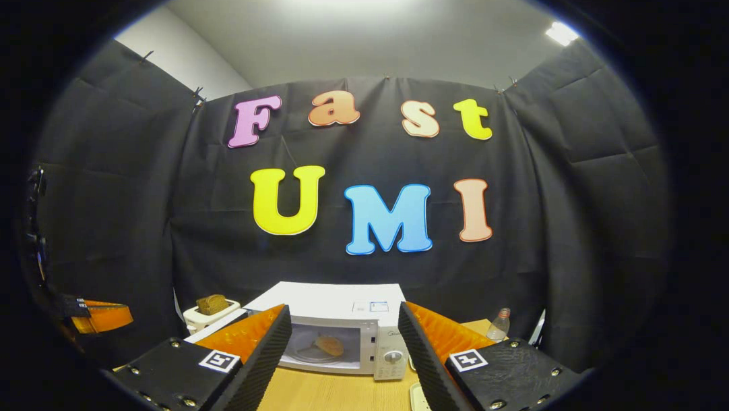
1. From where the camera is, is the spot at [388, 71] the more distant one compared to the spot at [191, 127]?
Yes.
2. Compute the depth of the spot at [418, 292] in camera coordinates. No need to be exact.
0.80 m.
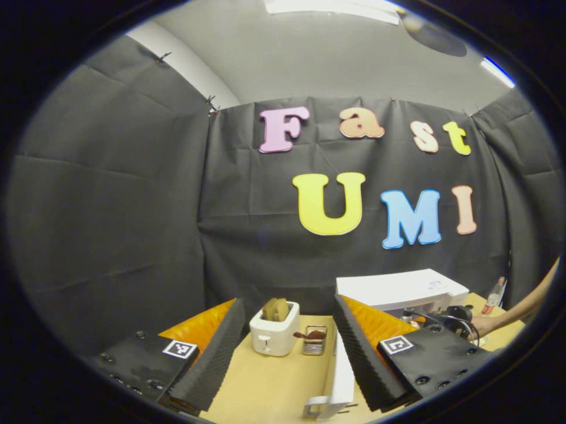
3. Compute the depth of the spot at [286, 164] in camera coordinates. No need to be exact.
0.95 m.
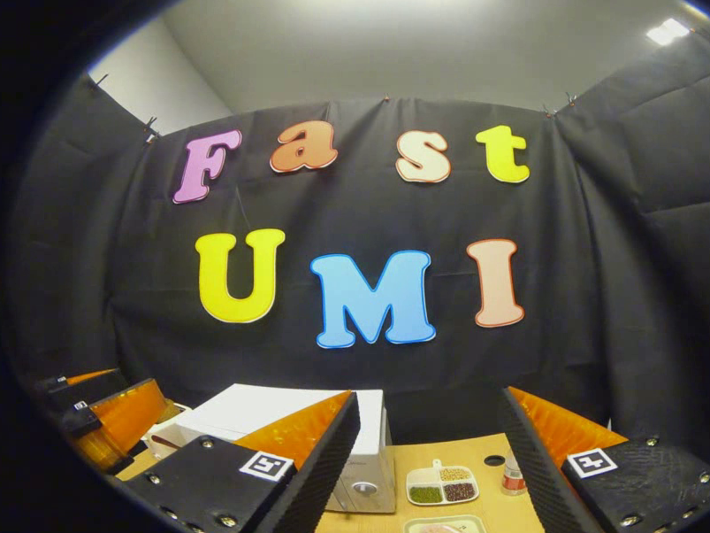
4. Compute the depth of the spot at [649, 341] in camera coordinates. No need to be exact.
0.38 m.
